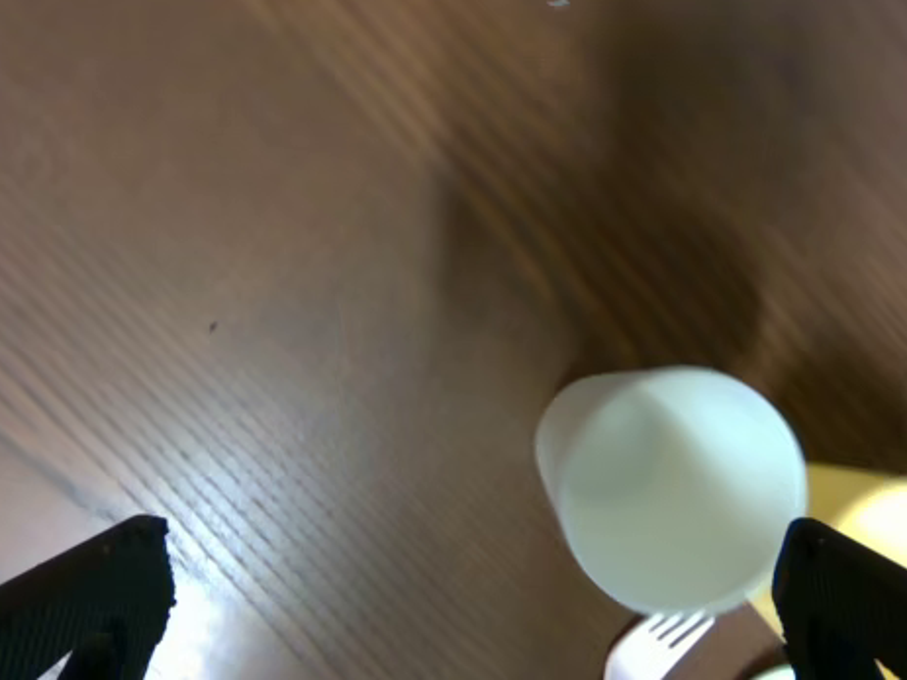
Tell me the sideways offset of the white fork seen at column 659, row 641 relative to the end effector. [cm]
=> Right by 8.7 cm
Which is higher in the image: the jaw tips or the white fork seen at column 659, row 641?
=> The jaw tips
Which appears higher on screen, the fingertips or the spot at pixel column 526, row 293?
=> The spot at pixel column 526, row 293
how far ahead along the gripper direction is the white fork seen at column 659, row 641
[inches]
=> 4.7 in
